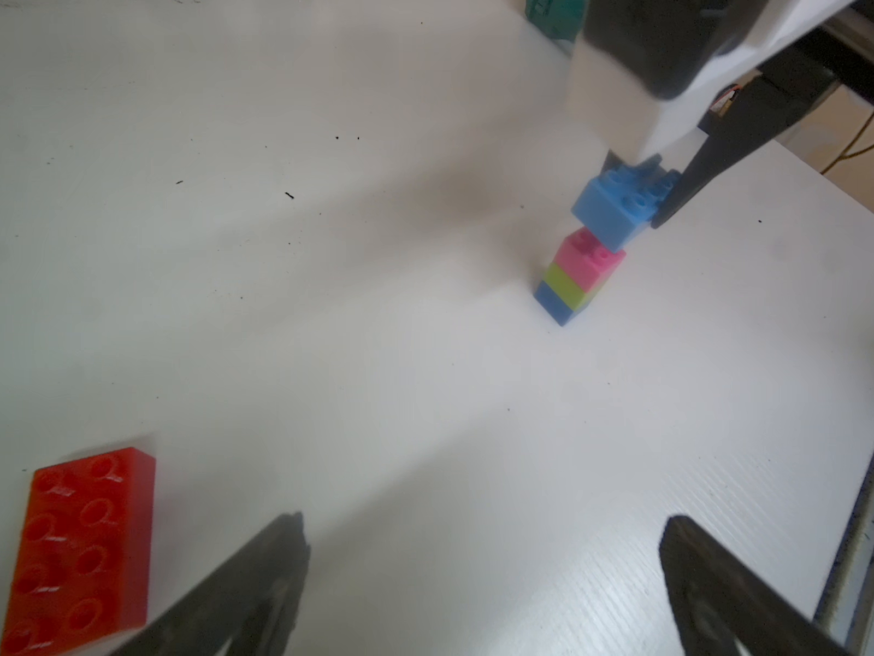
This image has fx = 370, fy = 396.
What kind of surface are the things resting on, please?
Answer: A white, smooth tabletop
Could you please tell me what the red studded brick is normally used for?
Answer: Building and play
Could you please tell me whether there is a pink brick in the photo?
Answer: Yes, there is
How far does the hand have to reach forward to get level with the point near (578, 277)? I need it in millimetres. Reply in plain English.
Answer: The point near (578, 277): 162 millimeters.
